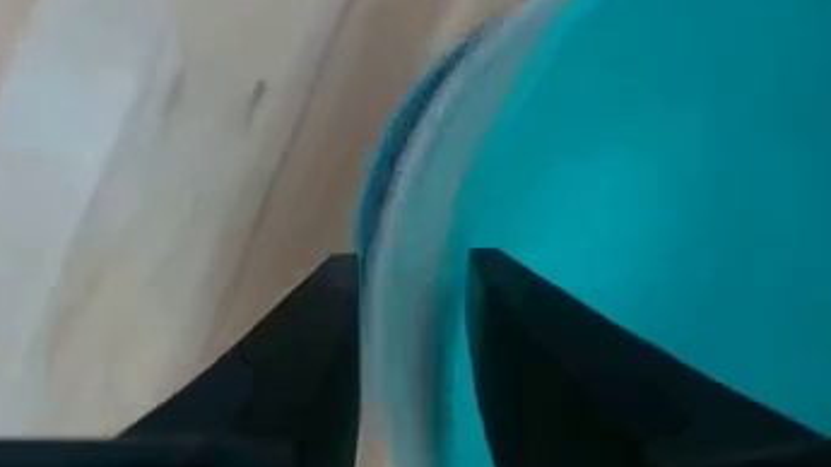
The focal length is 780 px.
<question>Do I correct left or right to get aligned with the bowl at pixel (764, 167)? Format: JSON</question>
<answer>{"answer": "right"}</answer>
<question>Quick check: fingertips to the bowl at pixel (764, 167), along the approach axis, how far? In cm, please. Format: JSON</question>
<answer>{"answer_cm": 7}</answer>
